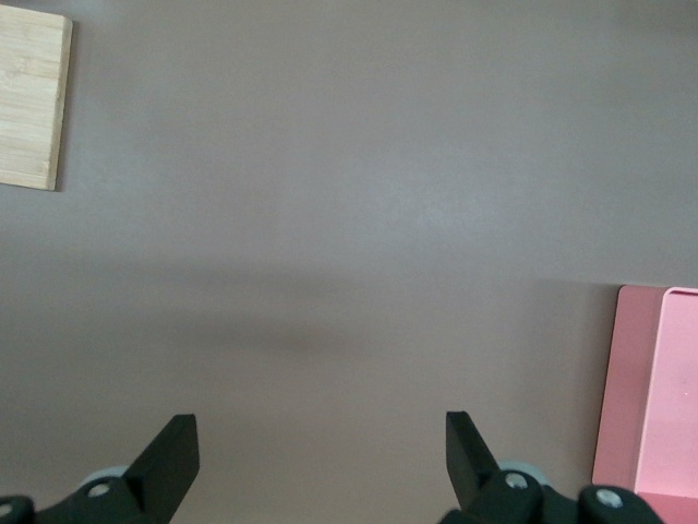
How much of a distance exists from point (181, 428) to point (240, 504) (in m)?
0.59

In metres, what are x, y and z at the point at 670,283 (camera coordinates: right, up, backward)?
(0.454, -0.028, -0.595)

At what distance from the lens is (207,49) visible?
58.9cm

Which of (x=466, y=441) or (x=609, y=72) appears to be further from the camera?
(x=609, y=72)

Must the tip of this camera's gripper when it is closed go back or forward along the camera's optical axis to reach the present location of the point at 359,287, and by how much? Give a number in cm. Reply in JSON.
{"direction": "forward", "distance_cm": 44.2}

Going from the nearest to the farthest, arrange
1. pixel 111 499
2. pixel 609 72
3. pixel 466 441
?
pixel 111 499
pixel 466 441
pixel 609 72

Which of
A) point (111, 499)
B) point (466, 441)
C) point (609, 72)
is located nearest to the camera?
point (111, 499)

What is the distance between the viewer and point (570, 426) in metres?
0.61

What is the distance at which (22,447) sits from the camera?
63.3 cm

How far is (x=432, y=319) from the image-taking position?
0.61 meters

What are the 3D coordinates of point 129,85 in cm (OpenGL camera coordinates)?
(-31.6, 25.3, -59.4)

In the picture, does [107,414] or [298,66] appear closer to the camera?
[298,66]

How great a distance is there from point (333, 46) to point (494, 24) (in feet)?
0.74

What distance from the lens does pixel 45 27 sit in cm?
57.9

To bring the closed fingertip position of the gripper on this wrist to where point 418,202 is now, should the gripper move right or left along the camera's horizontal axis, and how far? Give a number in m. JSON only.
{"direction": "right", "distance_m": 0.105}

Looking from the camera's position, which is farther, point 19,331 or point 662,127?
point 19,331

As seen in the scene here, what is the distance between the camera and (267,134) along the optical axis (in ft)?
1.95

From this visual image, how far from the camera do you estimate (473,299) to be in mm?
603

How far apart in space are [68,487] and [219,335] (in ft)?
1.10

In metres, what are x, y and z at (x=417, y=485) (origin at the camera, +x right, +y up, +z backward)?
(0.097, -0.329, -0.623)

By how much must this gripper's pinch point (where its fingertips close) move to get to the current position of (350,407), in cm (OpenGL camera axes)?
(0.9, -15.1, -45.4)

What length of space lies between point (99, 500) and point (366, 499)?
61.0cm

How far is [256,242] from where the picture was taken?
605 millimetres

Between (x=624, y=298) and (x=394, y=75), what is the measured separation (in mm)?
445

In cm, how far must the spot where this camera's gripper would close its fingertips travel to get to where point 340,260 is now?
44.5

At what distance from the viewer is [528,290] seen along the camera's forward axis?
601 mm

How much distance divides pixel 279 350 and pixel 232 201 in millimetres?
225
